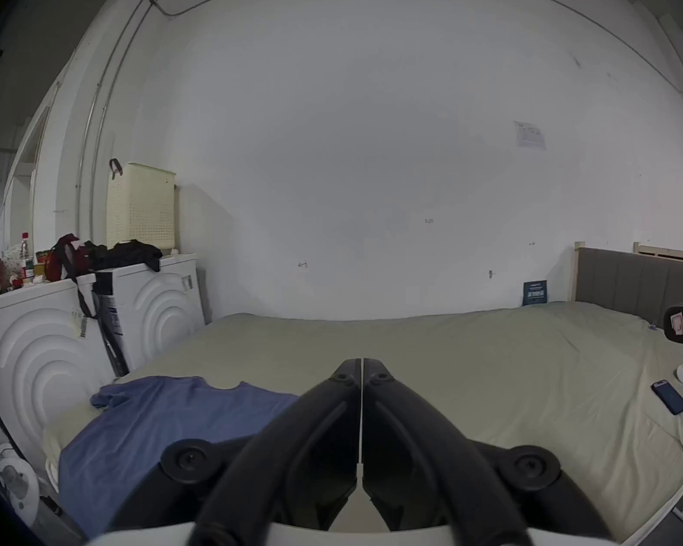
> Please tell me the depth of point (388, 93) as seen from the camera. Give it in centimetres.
Somewhere near 105.2 centimetres.
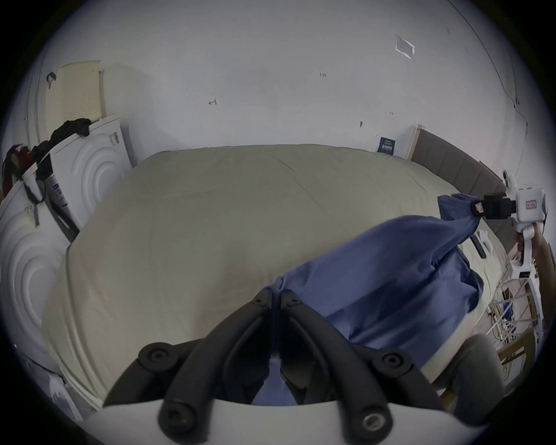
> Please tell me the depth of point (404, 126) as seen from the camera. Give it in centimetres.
Somewhere near 94.2 centimetres.
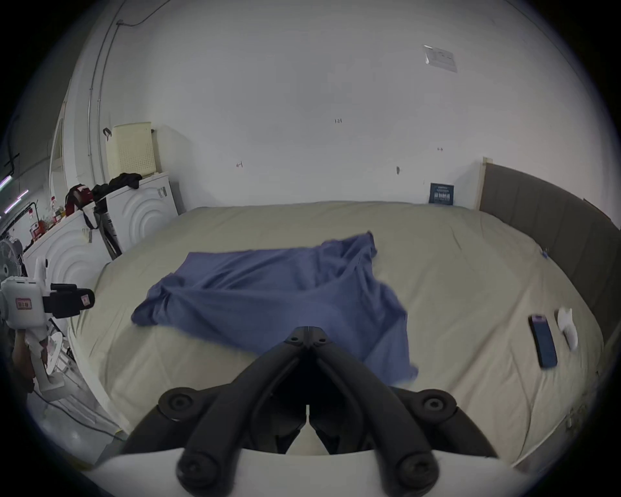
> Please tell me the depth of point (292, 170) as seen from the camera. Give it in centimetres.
Somewhere near 102.9 centimetres.
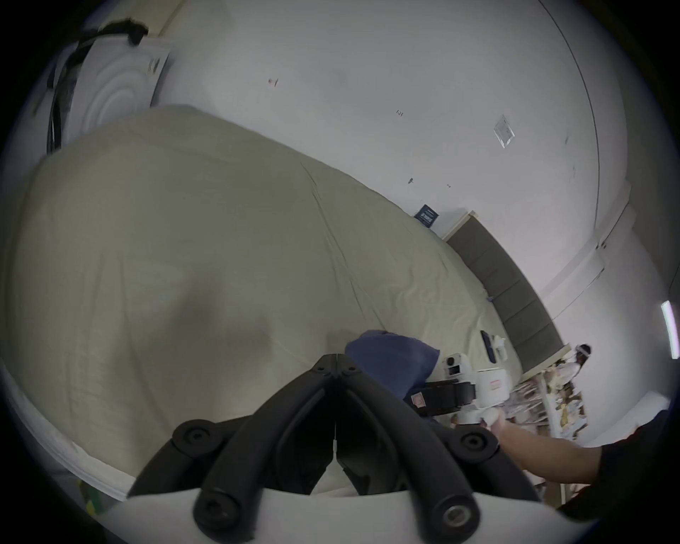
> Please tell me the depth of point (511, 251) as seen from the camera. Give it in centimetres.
Somewhere near 183.2 centimetres.
